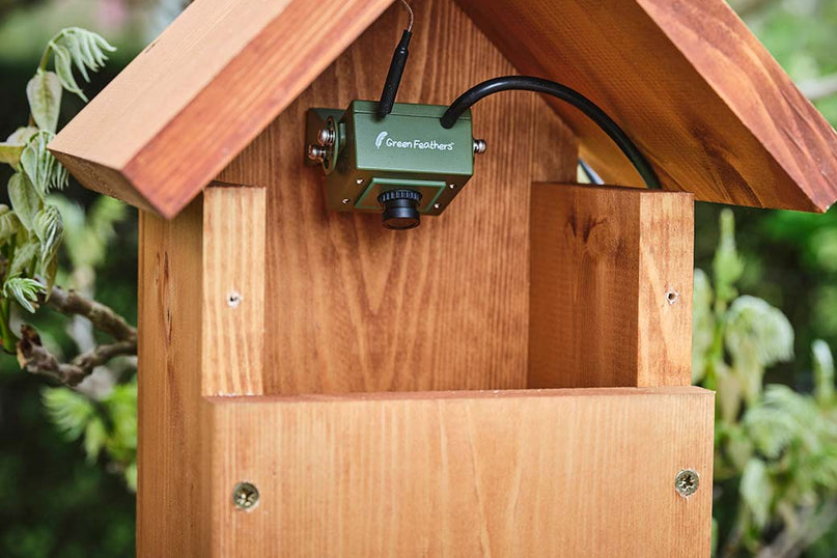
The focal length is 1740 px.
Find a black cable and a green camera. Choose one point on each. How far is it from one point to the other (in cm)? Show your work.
Black cable: at (562, 95), depth ≈ 66.2 cm
Green camera: at (391, 160), depth ≈ 63.2 cm
Difference across the image ≈ 6.8 cm
Depth difference = 66.2 − 63.2 = 3.0 cm
Total distance = √(difference across the image² + depth difference²) = √(6.8² + 3.0²) = 7.4 cm
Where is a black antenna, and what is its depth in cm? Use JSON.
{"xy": [395, 67], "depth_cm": 63.2}
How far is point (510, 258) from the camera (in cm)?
72.2
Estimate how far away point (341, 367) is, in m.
0.691
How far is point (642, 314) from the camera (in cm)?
64.5
